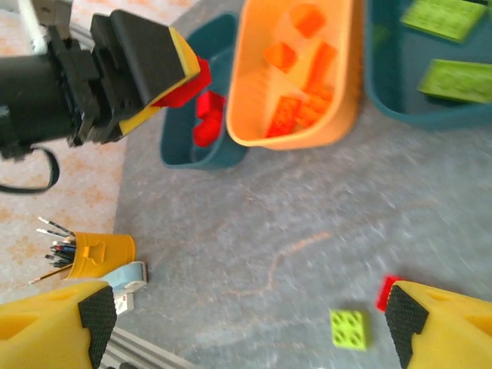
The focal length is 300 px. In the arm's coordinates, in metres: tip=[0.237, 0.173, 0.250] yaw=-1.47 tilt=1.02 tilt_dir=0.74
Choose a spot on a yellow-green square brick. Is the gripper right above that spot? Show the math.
Yellow-green square brick: at (350, 334)
Where the gripper would land: (441, 281)
Offset right in the image ~ -0.078 m
Offset up in the image ~ -0.047 m
Image right, in the arm's axes = (cos(yaw), sin(yaw)) = (cos(-1.47), sin(-1.47)) = (0.101, -0.995)
Image up, in the arm's axes = (-sin(yaw), cos(yaw)) = (0.995, 0.101)
Move = offset right * image right + offset up * image up = -0.078 * (0.101, -0.995) + (-0.047) * (0.995, 0.101) = (-0.055, 0.073) m
Goal = tip + move = (0.237, 0.173) + (-0.055, 0.073) = (0.182, 0.246) m
Length of the move = sqrt((-0.055)**2 + 0.073**2) = 0.091 m
Lined up (within 0.02 m)? 0.091 >= 0.02, so no
